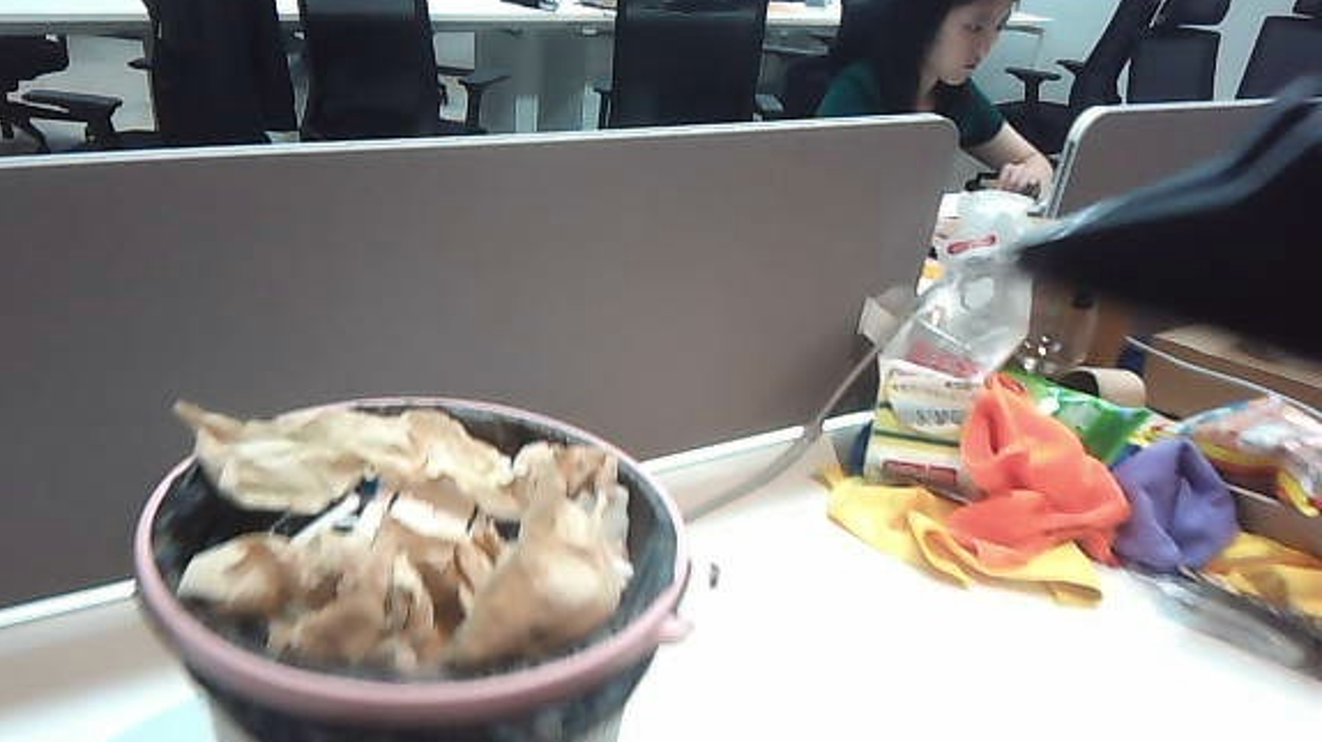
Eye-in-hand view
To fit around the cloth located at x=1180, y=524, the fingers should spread 9.5 centimetres.
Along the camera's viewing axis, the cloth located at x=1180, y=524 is 98.3 centimetres out.
